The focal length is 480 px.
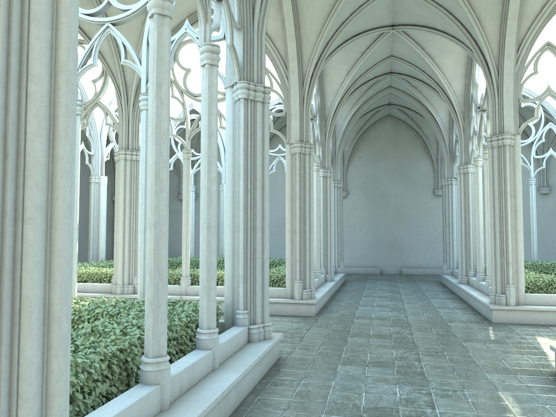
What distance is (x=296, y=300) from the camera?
11.1 meters

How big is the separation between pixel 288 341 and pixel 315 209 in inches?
259

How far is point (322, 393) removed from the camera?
565 cm

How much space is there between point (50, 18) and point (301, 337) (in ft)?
23.8

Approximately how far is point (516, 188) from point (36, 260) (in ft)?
34.0

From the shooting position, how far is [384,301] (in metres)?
13.7

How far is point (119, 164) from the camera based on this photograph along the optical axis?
41.1 ft

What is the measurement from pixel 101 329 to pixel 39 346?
2.45 m

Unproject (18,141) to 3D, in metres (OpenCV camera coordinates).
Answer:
(-1.33, -0.34, 2.47)

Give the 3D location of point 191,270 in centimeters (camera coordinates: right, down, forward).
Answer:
(-234, 169, 1309)

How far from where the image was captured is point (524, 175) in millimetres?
22313

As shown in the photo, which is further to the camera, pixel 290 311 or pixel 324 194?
pixel 324 194

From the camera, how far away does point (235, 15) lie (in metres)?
6.93

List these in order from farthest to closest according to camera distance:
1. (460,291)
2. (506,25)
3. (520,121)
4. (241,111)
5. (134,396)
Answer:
(520,121) > (460,291) > (506,25) > (241,111) > (134,396)

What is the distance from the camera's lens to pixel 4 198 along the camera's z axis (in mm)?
2408

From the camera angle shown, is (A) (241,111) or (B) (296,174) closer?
(A) (241,111)

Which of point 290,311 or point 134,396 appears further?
point 290,311

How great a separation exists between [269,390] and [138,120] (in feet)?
29.5

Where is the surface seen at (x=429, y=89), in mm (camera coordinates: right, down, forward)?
(5161, -4053, 16375)

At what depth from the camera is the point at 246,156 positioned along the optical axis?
6.92 m

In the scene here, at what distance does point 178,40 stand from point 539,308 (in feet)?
28.9

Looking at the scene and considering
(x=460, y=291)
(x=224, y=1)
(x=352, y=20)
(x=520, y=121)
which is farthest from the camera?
(x=520, y=121)

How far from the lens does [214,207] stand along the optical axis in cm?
549
